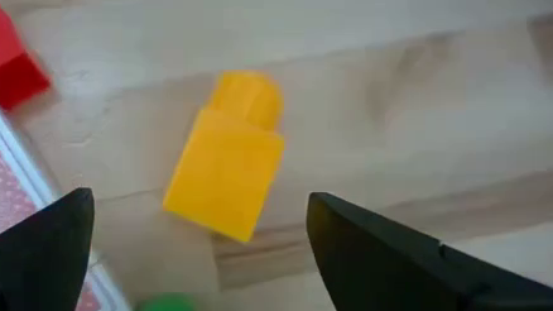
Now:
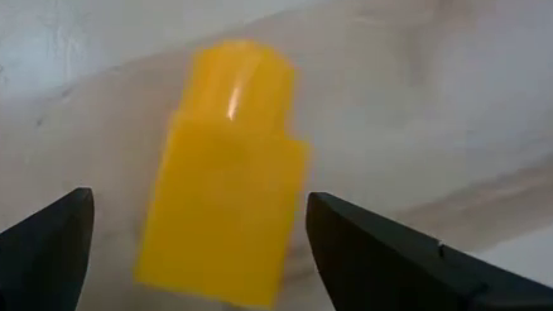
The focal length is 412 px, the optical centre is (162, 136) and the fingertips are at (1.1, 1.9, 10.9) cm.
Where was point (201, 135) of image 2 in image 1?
[218, 125]
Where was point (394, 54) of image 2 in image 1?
[361, 100]
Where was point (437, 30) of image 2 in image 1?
[394, 87]
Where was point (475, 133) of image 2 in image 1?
[415, 163]
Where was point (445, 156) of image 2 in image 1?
[391, 176]
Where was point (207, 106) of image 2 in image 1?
[224, 108]
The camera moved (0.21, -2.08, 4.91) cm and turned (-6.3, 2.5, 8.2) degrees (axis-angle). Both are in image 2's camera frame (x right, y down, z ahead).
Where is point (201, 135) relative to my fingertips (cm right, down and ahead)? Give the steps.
Same point in image 1: (218, 125)
Lens distortion: small
Corrected for the turn = (218, 125) rotated by (6.3, -2.5, -8.2) degrees = (195, 73)
Disparity in y = 73 - 135 = -62 px
Pixels from centre = 73 - 136 = -63 px
Depth = (focal length * move down - pixels from centre * move ahead) / disparity = (412 * (-2.08) - (-63) * 4.91) / (-62) = (-856.96 - (-309.33)) / (-62) = -547.63 / (-62) = 8.8 cm
Right of the camera = (x - centre x) * depth / focal length = (201 - 162) * 8.8 / 412 = 0.8 cm
Down from the camera = (y - centre y) * depth / focal length = (135 - 136) * 8.8 / 412 = 0.0 cm
From the fingertips = (right, down, depth) - fingertips = (0.8, 0.0, 8.8) - (1.1, 1.9, 10.9) = (-0.3, -1.9, -2.1) cm
Would closing now pinch that exact spot? no
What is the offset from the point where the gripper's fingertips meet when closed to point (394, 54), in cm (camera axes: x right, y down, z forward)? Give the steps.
Same point in image 1: (361, 100)
Lens distortion: small
Corrected for the turn = (361, 100) rotated by (6.3, -2.5, -8.2) degrees = (333, 28)
Disparity in x = 333 - 394 = -61 px
Pixels from centre = 333 - 162 = 171 px
Depth = (focal length * move right - pixels from centre * move ahead) / disparity = (412 * 0.21 - 171 * 4.91) / (-61) = (86.52 - 839.61) / (-61) = -753.09 / (-61) = 12.3 cm
Right of the camera = (x - centre x) * depth / focal length = (394 - 162) * 12.3 / 412 = 6.9 cm
Down from the camera = (y - centre y) * depth / focal length = (54 - 136) * 12.3 / 412 = -2.4 cm
From the fingertips = (right, down, depth) - fingertips = (6.9, -2.4, 12.3) - (1.1, 1.9, 10.9) = (5.8, -4.3, 1.4) cm
Would closing now pinch that exact spot? no
